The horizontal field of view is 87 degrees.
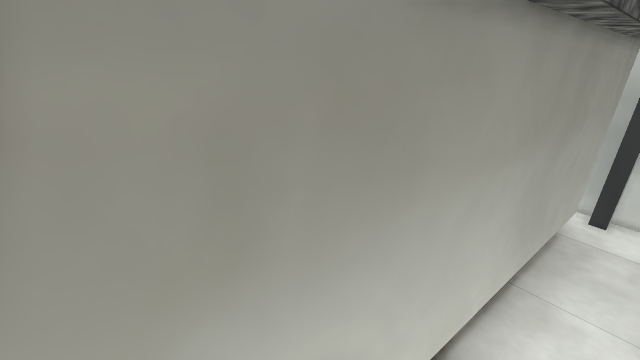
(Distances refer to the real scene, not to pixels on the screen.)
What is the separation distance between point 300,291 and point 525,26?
49.4 cm

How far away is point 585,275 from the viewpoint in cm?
124.0

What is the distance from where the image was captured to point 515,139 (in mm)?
632

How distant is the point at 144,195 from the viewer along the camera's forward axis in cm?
20.9

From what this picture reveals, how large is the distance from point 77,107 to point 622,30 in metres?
1.160

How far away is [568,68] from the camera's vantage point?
2.336ft

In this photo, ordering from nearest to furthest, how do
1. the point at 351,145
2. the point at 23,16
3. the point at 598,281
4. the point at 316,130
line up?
1. the point at 23,16
2. the point at 316,130
3. the point at 351,145
4. the point at 598,281

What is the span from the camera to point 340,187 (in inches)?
13.13

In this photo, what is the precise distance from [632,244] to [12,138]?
2.012 metres

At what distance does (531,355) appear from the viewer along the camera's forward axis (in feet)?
2.933

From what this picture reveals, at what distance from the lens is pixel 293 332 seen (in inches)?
14.11

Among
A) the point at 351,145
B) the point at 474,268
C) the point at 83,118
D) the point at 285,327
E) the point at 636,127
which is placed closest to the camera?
the point at 83,118

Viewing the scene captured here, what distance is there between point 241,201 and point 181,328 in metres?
0.107

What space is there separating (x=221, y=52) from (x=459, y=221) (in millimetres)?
493

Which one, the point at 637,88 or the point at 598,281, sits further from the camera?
the point at 637,88

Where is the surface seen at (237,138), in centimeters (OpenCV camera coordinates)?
(-5.8, -2.9, 23.9)

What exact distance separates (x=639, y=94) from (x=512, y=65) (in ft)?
4.857

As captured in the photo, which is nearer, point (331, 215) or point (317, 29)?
point (317, 29)

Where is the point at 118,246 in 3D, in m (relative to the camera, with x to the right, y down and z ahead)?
(-0.123, 0.041, 0.208)

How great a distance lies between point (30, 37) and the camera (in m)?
0.152

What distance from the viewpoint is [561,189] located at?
1.076 metres

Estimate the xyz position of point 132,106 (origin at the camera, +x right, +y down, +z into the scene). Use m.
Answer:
(-0.104, -0.041, 0.189)

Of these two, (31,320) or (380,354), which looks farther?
(380,354)
